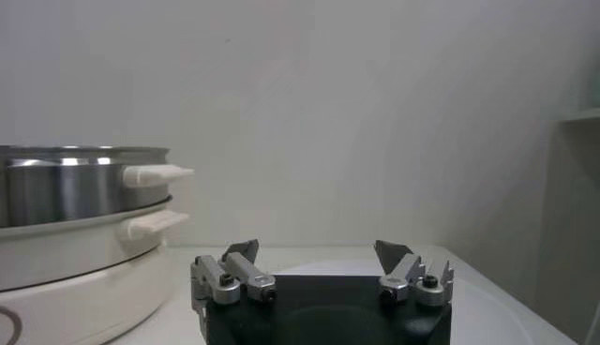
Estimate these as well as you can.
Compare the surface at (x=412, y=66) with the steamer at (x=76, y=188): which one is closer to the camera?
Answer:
steamer at (x=76, y=188)
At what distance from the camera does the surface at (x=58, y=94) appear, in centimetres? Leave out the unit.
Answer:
71.0
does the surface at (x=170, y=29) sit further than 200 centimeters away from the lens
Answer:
No.
